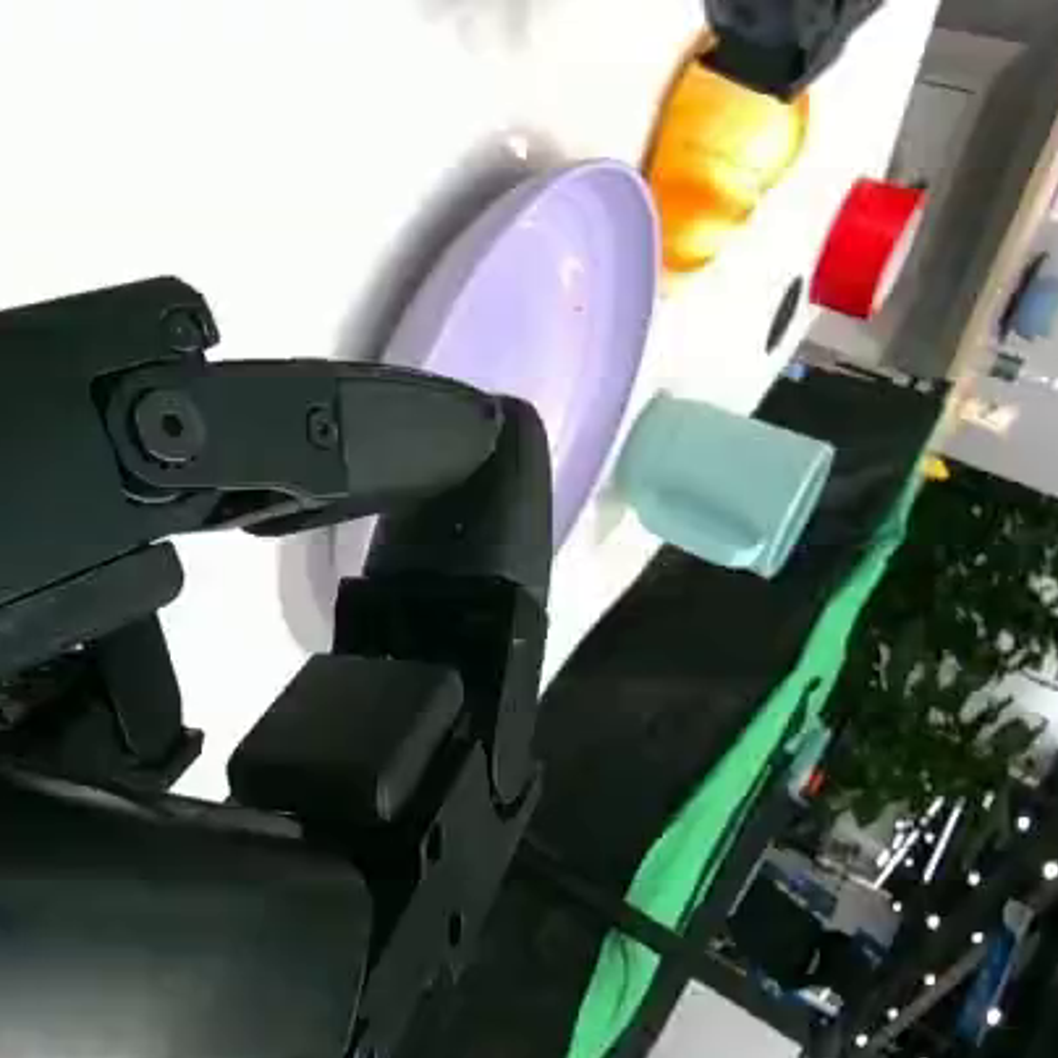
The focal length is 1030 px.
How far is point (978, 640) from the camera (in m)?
4.14
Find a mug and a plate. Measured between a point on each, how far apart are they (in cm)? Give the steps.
Mug: pixel (718, 485), depth: about 52.8 cm
Plate: pixel (535, 315), depth: about 37.8 cm
Offset across the image: about 12.2 cm
Depth offset = 52.8 - 37.8 = 15.0 cm
Distance = sqrt(offset across the image^2 + depth offset^2) = sqrt(12.2^2 + 15.0^2) = 19.3 cm
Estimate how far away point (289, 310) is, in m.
0.26
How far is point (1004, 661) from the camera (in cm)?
414.0
